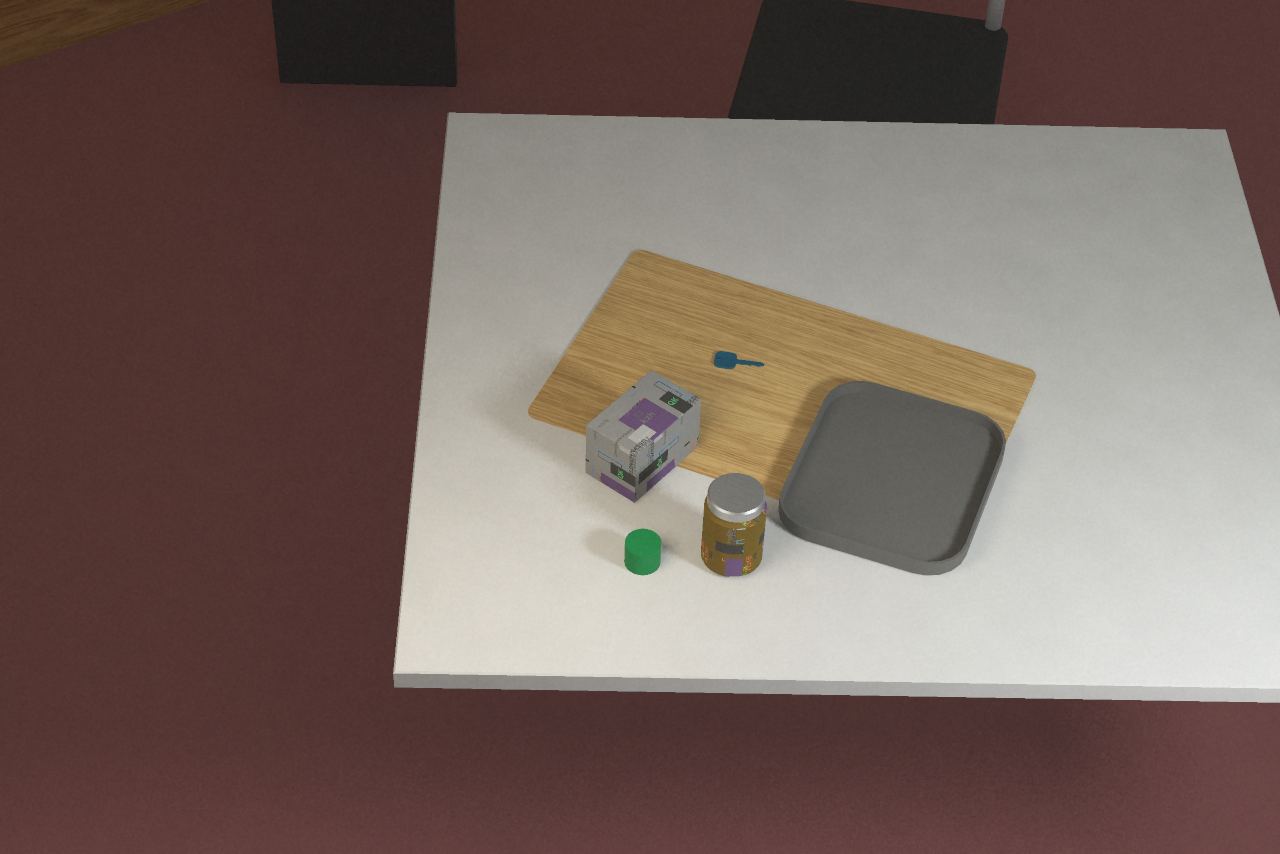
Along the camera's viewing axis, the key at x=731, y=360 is 2.7m out.
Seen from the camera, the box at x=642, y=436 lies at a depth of 2.5m.
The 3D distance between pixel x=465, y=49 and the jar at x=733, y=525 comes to 2.5m.
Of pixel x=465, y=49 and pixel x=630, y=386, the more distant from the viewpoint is pixel x=465, y=49.
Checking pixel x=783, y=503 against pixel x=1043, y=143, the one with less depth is pixel x=783, y=503.
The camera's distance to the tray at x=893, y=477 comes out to 2.6m.
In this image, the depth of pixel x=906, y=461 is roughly 2.6m.
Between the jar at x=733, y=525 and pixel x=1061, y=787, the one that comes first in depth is the jar at x=733, y=525.
